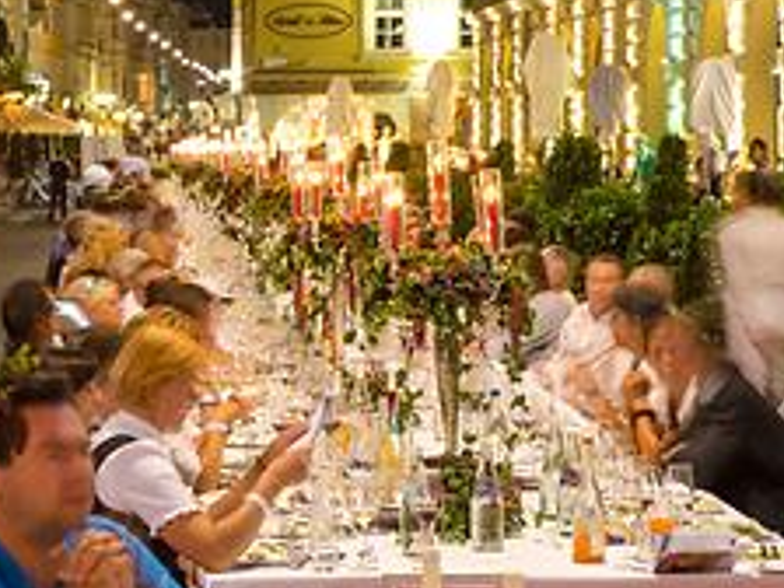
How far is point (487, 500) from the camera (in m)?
8.555
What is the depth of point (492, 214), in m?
11.125
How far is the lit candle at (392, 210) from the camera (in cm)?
1210.9
